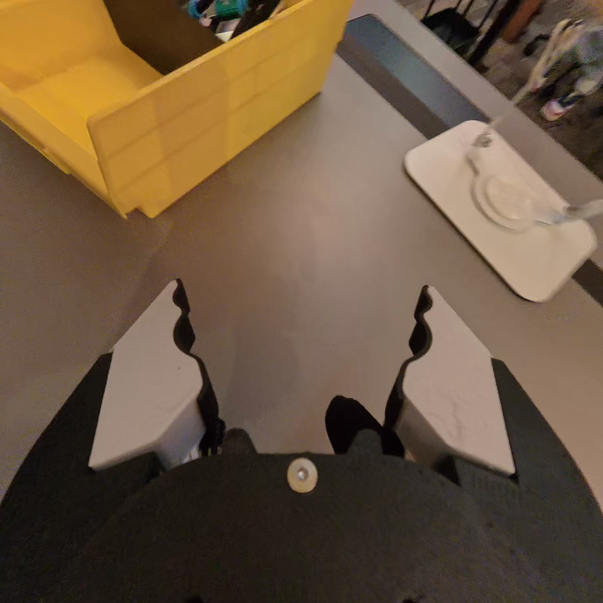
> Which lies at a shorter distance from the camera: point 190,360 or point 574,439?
Point 190,360.
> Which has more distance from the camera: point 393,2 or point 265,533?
Point 393,2.
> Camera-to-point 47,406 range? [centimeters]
~17.6 centimetres.
